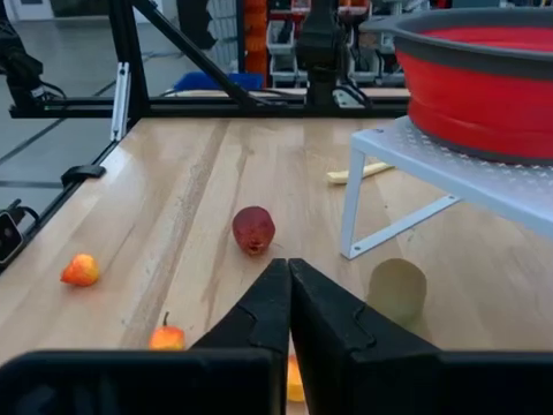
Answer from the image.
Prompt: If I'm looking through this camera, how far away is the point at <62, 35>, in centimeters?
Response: 503.2

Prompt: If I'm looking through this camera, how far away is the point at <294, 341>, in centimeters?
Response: 9.2

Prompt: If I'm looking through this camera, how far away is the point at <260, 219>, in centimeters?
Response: 38.5

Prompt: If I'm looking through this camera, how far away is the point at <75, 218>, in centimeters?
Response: 44.9

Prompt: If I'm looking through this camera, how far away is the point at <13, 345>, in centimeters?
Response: 29.8

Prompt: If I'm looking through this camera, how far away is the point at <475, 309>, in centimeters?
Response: 34.2

